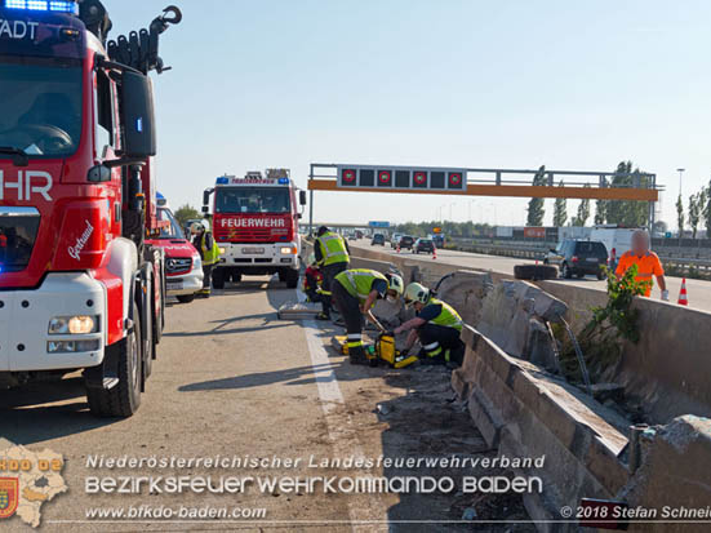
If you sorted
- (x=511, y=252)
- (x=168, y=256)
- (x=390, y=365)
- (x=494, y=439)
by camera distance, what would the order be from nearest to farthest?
(x=494, y=439), (x=390, y=365), (x=168, y=256), (x=511, y=252)

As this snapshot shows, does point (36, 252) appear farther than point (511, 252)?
No

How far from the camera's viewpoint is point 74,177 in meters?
5.73

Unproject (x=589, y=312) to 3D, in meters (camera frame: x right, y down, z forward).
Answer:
(2.66, 0.53, 8.84)

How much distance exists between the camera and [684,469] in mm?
2905

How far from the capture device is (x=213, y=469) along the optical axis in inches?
207

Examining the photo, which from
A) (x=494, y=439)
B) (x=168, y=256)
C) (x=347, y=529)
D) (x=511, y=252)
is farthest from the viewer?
(x=511, y=252)

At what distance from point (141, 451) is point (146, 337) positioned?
221cm

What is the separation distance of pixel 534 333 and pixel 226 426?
363 cm

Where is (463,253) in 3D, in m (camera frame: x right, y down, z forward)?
(10.32, -1.23, 73.87)

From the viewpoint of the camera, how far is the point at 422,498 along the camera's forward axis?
480 centimetres

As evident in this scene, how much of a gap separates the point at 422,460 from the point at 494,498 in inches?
39.9

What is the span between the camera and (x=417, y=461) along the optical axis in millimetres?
5492

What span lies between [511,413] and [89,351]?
3.02 m

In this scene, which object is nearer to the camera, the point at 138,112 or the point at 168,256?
the point at 138,112

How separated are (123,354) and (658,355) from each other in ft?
14.9

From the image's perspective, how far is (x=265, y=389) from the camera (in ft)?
26.2

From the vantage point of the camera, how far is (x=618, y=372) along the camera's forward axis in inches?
293

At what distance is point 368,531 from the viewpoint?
13.9ft

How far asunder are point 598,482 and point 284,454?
2653 millimetres

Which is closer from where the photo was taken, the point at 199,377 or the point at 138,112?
the point at 138,112

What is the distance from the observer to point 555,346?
8.29 metres

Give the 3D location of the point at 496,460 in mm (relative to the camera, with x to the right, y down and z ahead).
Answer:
(945, 1301, 5214)
